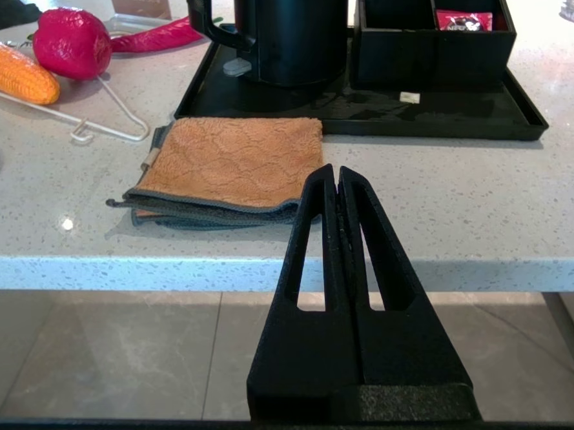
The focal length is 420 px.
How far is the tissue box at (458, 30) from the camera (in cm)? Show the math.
Actual size ≈ 16.9 cm
Endpoints: (354, 29), (516, 32)
Size in pixels = √((516 − 354)² + (32 − 29)²) = 162 px
Distance = focal length × actual size / size in pixels = 420 × 16.9 / 162 = 43.8 cm
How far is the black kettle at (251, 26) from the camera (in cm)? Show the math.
Actual size ≈ 16.6 cm
Endpoints: (192, 26), (346, 26)
Size in pixels = 346 − 192 = 154 px
Distance = focal length × actual size / size in pixels = 420 × 16.6 / 154 = 45.3 cm
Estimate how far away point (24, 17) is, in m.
0.65
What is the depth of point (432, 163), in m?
0.38
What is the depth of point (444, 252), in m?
0.30
